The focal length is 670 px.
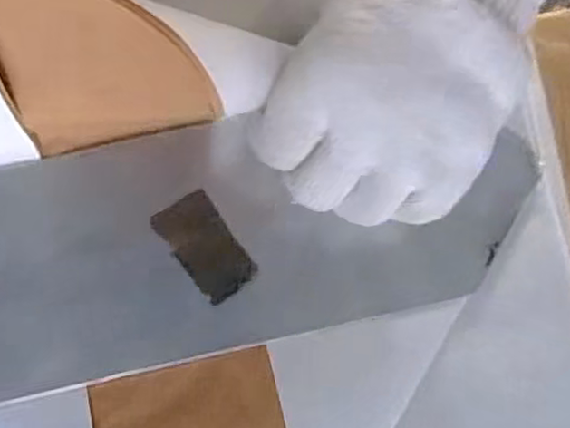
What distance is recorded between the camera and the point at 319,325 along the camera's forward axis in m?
0.28

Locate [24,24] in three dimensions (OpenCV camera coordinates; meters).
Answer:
(-0.092, -0.067, 0.231)

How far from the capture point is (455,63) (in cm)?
23.4

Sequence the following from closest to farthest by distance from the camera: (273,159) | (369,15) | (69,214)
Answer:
(369,15) < (273,159) < (69,214)

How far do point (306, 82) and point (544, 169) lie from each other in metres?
0.13

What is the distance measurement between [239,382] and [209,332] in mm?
24

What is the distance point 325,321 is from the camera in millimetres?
283

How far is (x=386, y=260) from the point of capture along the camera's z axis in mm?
292

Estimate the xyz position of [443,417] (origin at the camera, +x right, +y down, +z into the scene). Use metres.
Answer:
(0.066, 0.085, 0.283)

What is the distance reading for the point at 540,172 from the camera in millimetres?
306

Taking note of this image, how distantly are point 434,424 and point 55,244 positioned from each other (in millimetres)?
177

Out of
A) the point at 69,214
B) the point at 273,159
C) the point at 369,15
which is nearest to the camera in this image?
the point at 369,15

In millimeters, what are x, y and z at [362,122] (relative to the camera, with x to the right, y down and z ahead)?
(26, -31, 236)

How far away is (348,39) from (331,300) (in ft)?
0.36

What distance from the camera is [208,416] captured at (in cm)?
26.6

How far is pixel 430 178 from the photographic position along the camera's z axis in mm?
248

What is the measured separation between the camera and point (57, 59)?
0.789 feet

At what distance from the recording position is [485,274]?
0.962 feet

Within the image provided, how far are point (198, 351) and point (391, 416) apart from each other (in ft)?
0.28

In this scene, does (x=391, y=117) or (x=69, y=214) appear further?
(x=69, y=214)

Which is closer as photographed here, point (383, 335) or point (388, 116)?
point (388, 116)

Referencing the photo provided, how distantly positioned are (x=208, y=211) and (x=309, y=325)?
6.4 centimetres
